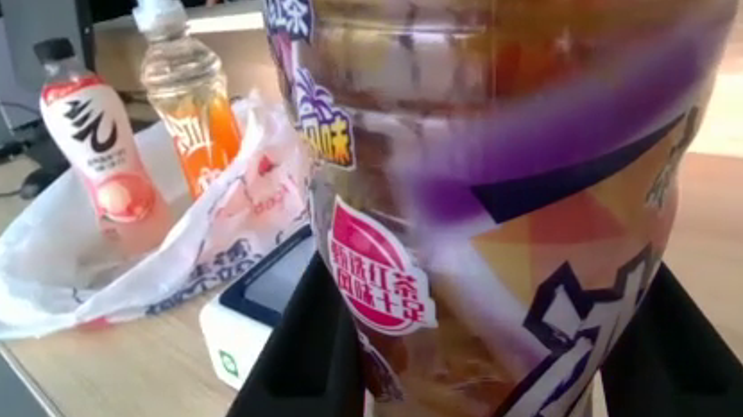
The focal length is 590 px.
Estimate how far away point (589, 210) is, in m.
0.07
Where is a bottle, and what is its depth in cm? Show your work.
Pixel: (83, 108)
Edges: (69, 159), (131, 128)
Span in pixels = sqrt((131 - 69)^2 + (159 - 128)^2) = 69 px
Actual span ≈ 6.3 cm
Distance = focal length * actual span / span in pixels = 590 * 6.3 / 69 = 53.9 cm
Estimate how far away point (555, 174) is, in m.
0.06
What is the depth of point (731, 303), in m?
0.37
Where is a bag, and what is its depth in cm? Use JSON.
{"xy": [51, 281], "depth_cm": 52.7}
